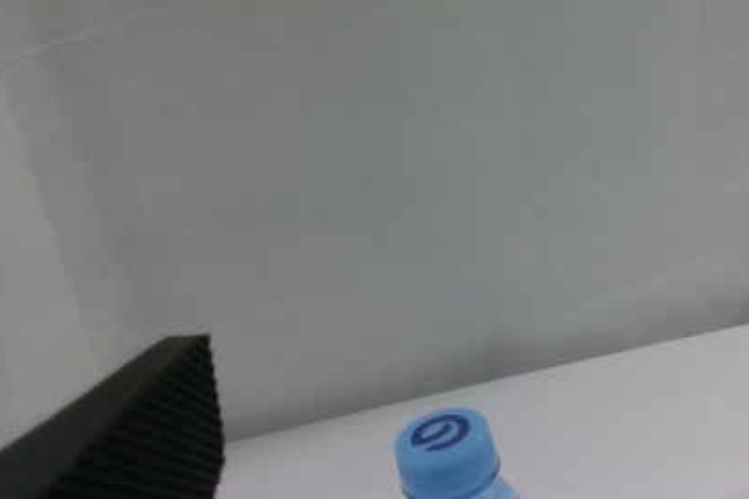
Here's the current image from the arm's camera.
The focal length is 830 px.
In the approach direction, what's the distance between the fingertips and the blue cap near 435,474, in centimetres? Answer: 11 cm
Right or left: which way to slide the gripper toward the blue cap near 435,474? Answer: Left
